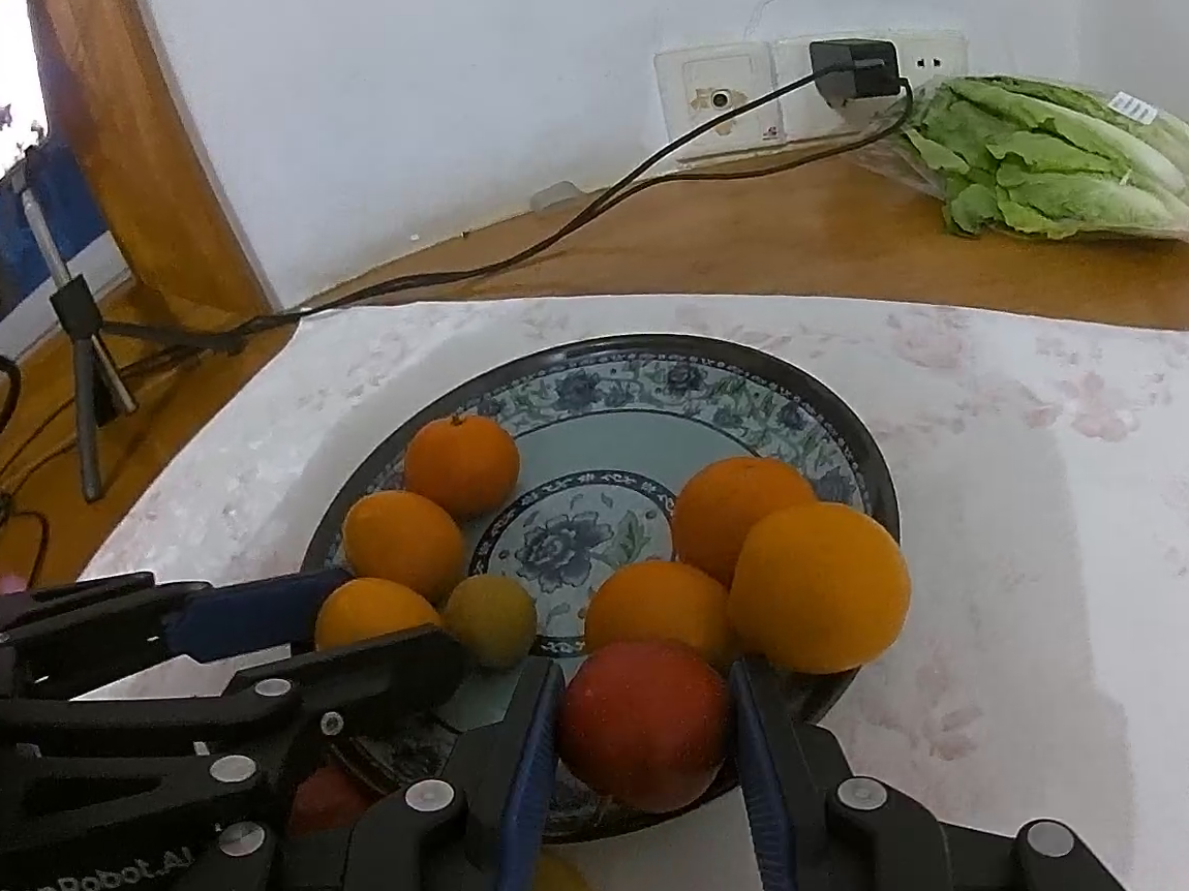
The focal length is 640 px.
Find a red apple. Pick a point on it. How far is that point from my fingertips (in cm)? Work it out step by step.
Where the fingertips would meet: at (655, 688), depth ≈ 12.9 cm
Red apple: at (645, 723), depth ≈ 10.1 cm
Ahead = object depth - fingertip depth = 10.1 - 12.9 = -2.8 cm
Right of the fingertips ≈ -0.2 cm
Down from the fingertips ≈ -0.2 cm
Straight-line distance = sqrt(ahead^2 + right^2 + down^2) = sqrt((-2.8)^2 + (-0.2)^2 + (-0.2)^2) = 2.8 cm
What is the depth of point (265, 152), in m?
0.35
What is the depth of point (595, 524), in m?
0.19
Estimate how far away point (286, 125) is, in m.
0.34
